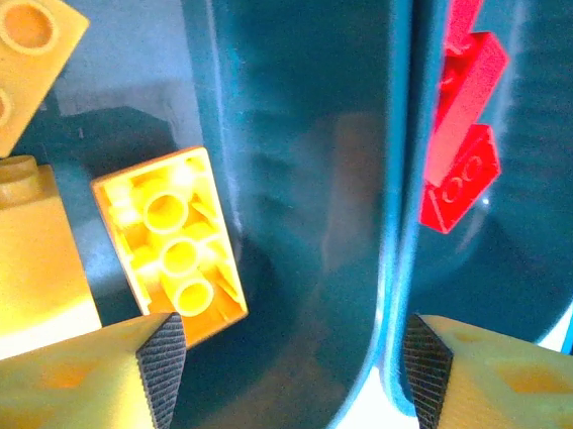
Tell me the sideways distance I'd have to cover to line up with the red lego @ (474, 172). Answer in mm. right: 89 mm
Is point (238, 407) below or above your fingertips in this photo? below
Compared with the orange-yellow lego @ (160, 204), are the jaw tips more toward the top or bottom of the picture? bottom
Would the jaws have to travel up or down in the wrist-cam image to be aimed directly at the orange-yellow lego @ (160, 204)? up
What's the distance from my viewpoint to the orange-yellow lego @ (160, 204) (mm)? about 114 mm
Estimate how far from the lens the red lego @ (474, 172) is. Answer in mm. about 195 mm
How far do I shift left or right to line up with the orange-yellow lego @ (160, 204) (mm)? left: 39 mm
